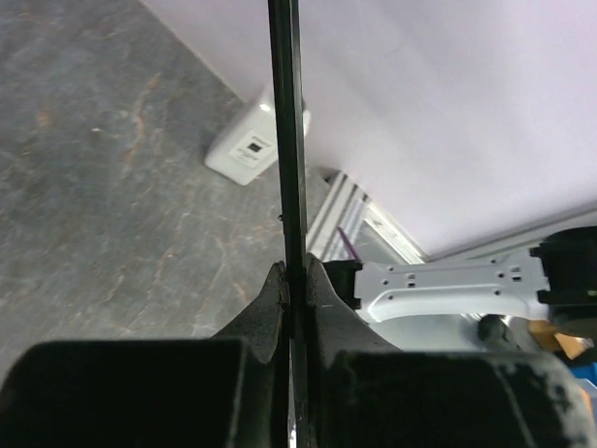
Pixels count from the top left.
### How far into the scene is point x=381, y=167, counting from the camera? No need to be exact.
Measured from the camera, point x=381, y=167 is 711 mm away.

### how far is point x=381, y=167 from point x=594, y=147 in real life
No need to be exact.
Measured in 3D, the distance from point x=594, y=147 to point x=381, y=167 is 325 mm.

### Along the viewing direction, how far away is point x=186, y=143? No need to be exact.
By my estimate, point x=186, y=143 is 561 mm from the camera.

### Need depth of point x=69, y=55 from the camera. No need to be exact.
The z-distance from the camera to point x=69, y=55 is 498 mm.

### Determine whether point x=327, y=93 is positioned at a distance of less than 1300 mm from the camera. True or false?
True

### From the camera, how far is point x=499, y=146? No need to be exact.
Along the camera's viewing axis, point x=499, y=146 is 597 mm out.

